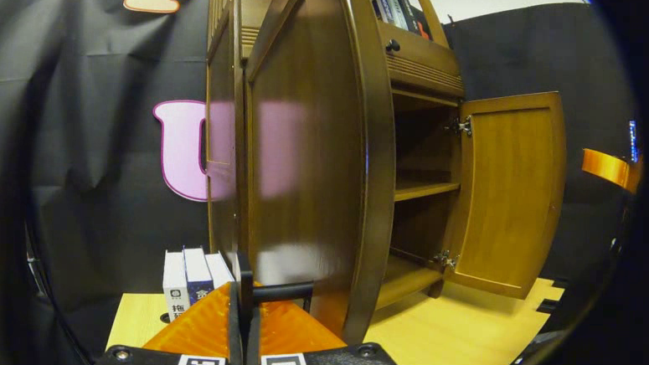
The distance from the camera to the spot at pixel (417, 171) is 75.4 cm.
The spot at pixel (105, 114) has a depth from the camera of 43.9 cm.
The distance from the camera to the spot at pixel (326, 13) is 10.4 cm.
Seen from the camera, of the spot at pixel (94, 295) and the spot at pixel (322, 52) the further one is the spot at pixel (94, 295).
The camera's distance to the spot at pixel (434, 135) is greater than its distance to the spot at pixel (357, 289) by 57.9 cm.
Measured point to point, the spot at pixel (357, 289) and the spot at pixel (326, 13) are 13.8 cm apart.
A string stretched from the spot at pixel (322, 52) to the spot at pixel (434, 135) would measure 64.4 cm.
